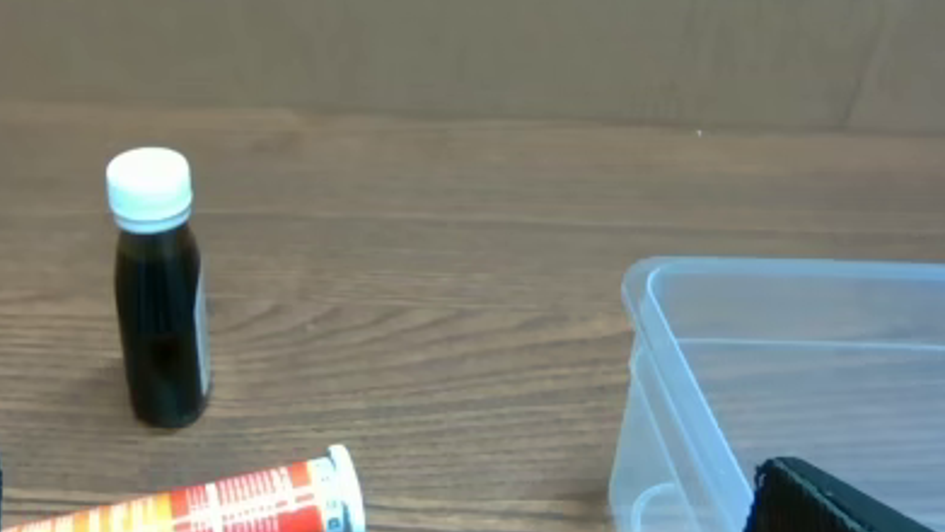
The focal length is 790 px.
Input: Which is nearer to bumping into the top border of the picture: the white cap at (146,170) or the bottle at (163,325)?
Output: the white cap
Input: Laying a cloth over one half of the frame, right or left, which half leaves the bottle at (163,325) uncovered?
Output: right
